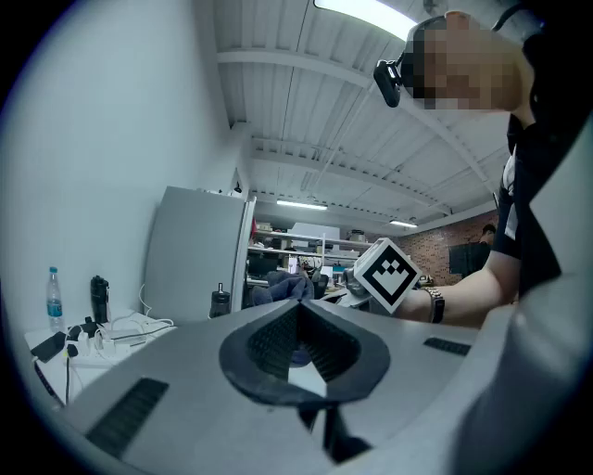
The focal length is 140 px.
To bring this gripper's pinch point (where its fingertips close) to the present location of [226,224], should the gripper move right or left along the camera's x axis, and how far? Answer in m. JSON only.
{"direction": "left", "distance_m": 0.392}

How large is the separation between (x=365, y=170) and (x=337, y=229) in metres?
2.215

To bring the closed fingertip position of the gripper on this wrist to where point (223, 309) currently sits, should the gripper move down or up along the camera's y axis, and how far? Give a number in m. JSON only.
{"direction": "down", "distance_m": 0.238}

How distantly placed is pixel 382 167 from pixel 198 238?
282.0 centimetres

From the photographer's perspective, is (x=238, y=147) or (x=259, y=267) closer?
(x=238, y=147)

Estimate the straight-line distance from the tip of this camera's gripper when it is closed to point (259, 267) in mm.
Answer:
3012

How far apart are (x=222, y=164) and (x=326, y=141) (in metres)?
1.483

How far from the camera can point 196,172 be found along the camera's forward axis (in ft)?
3.414

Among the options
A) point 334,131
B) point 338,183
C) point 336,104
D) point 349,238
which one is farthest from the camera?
point 349,238

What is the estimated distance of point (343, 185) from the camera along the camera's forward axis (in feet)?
9.607

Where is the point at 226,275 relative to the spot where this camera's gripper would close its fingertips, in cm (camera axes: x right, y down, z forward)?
(-37.5, 17.2, 56.0)

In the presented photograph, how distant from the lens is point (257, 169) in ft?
8.703

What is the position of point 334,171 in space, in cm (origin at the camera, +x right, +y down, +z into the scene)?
(66.8, -107.0, 229.8)

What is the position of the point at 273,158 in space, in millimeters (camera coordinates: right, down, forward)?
(-378, -1217, 2132)

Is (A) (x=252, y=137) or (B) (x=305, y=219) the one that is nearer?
(A) (x=252, y=137)

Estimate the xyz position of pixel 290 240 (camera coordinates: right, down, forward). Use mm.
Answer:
(-171, 233, 3749)

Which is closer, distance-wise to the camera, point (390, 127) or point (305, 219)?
point (390, 127)

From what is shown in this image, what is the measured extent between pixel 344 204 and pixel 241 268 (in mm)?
3674

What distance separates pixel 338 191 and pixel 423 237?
3.419m

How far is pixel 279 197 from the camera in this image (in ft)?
12.077

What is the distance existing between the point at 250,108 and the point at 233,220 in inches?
64.80

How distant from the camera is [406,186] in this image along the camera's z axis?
8.341 ft

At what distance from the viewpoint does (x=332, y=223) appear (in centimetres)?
406.2

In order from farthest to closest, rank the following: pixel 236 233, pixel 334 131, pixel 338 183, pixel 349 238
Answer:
1. pixel 349 238
2. pixel 338 183
3. pixel 334 131
4. pixel 236 233

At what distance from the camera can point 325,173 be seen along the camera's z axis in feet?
7.679

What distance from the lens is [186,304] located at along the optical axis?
56.1 centimetres

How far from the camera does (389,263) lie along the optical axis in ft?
0.478
